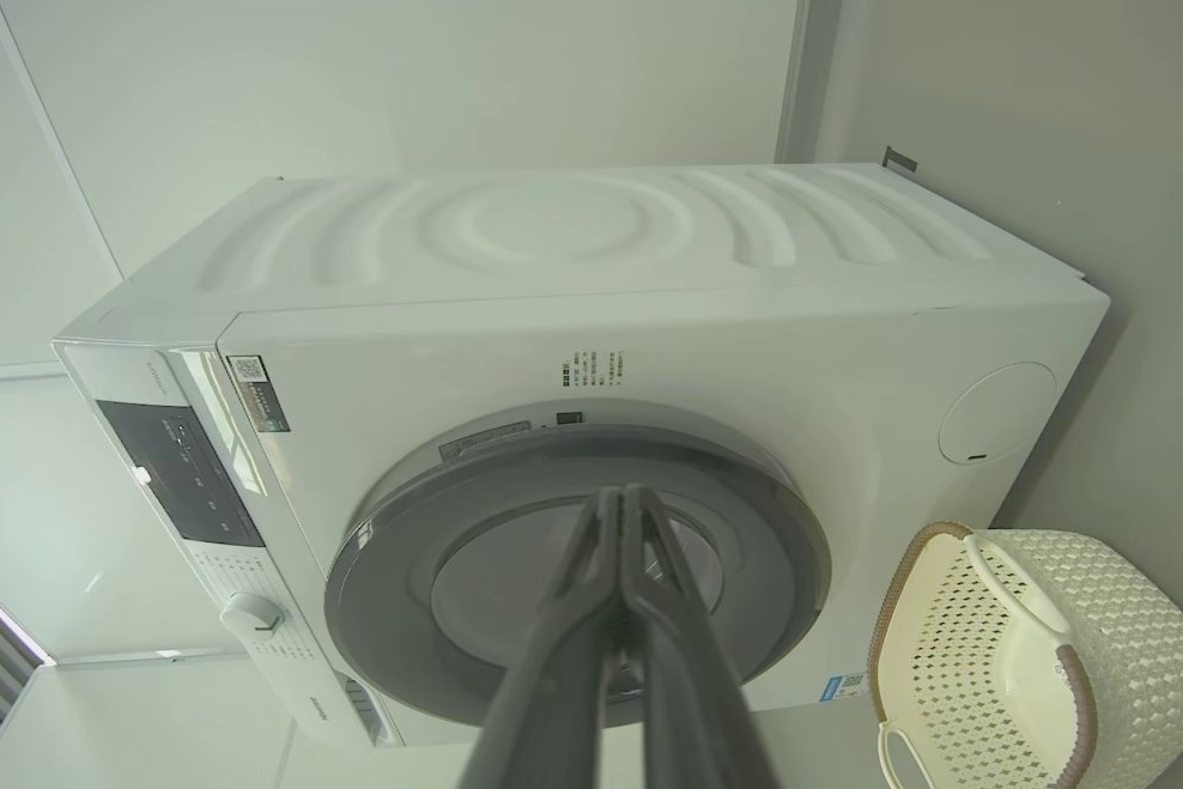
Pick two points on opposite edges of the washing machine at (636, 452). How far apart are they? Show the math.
Physical size ≈ 75.1 cm
Edge pixels: (128, 470), (1036, 438)
Apparent size = √((1036 - 128)² + (470 - 438)²) = 909 px
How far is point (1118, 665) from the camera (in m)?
0.385
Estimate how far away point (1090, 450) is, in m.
0.508
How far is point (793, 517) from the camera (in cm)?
47.9
